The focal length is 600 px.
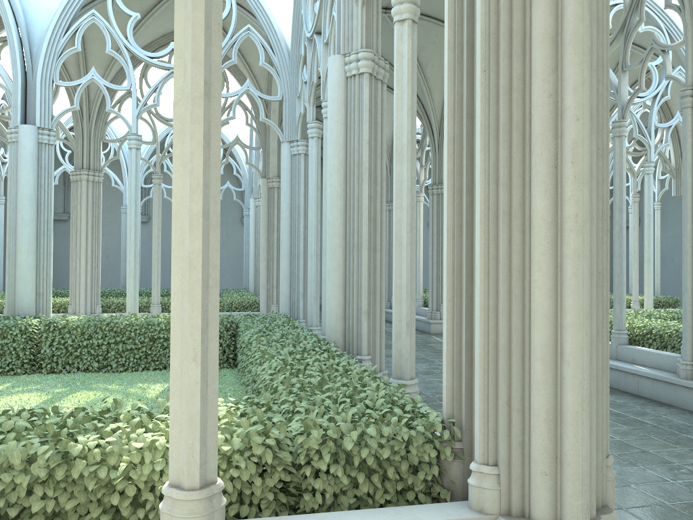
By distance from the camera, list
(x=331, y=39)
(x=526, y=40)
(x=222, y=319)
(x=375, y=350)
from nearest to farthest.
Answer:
(x=526, y=40), (x=375, y=350), (x=331, y=39), (x=222, y=319)

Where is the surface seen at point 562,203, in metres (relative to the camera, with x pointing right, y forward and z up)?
(0.97, 2.70, 0.25)

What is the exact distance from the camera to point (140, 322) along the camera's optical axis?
9.51m

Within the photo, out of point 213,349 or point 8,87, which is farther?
point 8,87

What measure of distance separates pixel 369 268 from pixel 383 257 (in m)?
0.33

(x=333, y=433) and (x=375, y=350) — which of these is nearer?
(x=333, y=433)

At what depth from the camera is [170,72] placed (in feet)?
34.9

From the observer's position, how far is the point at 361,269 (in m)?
6.40

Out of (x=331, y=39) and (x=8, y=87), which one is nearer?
(x=331, y=39)

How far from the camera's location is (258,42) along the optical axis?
36.1 ft

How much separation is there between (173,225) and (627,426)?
5983 mm

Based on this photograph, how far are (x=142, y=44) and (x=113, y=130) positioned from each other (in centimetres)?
911

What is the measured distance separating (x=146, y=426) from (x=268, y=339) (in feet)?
11.1

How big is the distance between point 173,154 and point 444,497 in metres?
2.20

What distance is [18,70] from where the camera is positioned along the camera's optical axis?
9.99m

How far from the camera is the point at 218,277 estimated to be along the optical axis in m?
2.59

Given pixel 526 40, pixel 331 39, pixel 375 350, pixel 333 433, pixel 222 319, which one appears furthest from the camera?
pixel 222 319

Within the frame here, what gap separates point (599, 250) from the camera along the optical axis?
2.88 m

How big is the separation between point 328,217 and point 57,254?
76.2 ft

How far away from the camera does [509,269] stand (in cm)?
281

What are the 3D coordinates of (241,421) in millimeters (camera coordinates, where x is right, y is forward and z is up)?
(-528, 3028, -814)

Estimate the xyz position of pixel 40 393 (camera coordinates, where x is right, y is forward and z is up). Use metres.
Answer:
(-3.95, 7.77, -1.72)

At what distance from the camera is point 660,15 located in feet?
42.1
